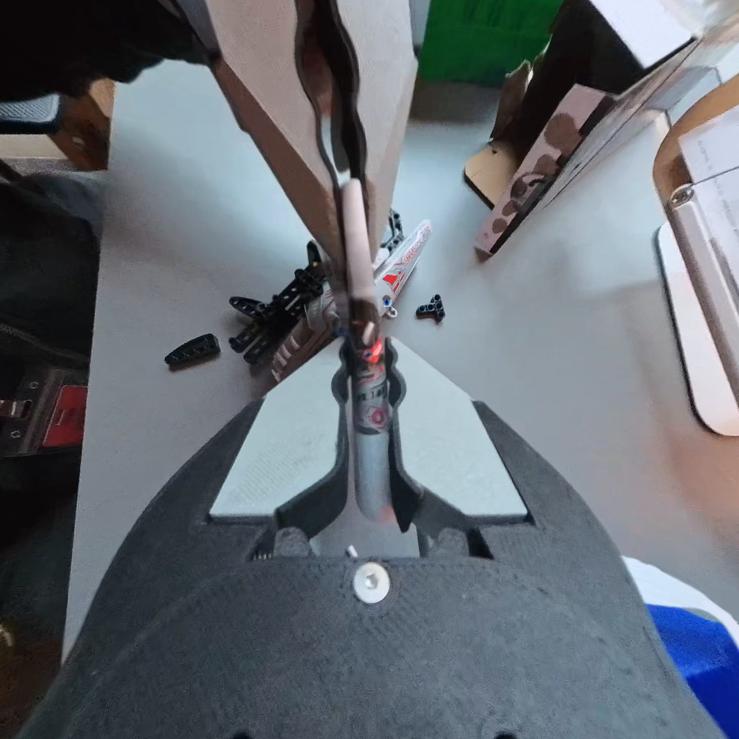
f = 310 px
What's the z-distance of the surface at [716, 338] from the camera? Roughly 239 millimetres from the viewpoint.
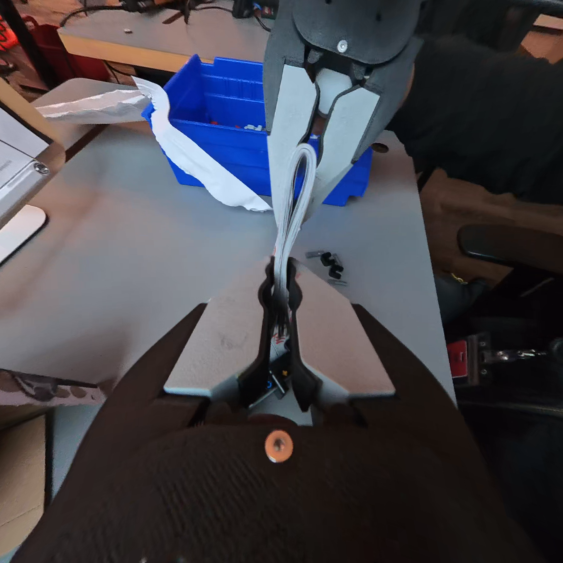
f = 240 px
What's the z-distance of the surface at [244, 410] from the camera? Roughly 218 millimetres from the viewpoint.
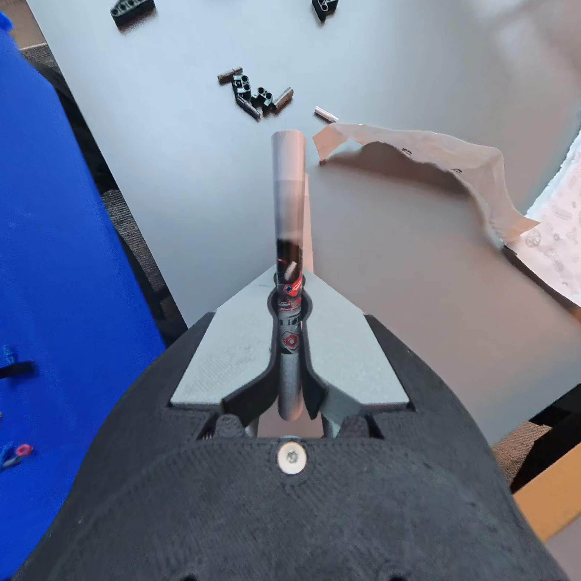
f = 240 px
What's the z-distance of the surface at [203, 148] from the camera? Roughly 213 millimetres from the viewpoint.
